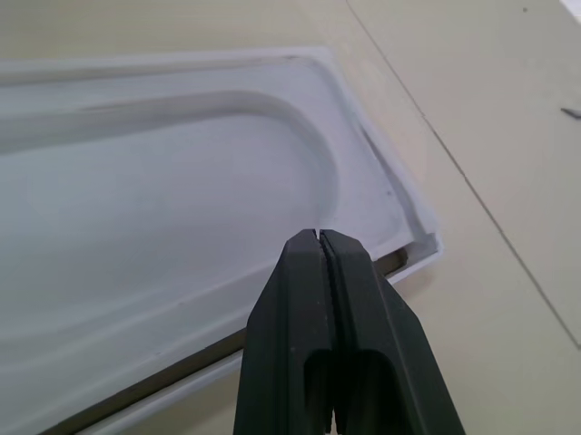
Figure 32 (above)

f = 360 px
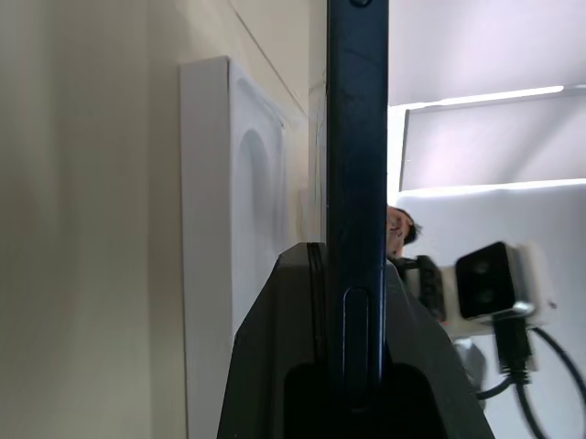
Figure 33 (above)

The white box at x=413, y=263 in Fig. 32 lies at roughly 12 centimeters from the camera.
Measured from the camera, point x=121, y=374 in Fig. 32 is 8 centimeters away.
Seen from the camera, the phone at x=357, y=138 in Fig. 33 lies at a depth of 6 centimeters.
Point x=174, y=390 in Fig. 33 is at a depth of 14 centimeters.
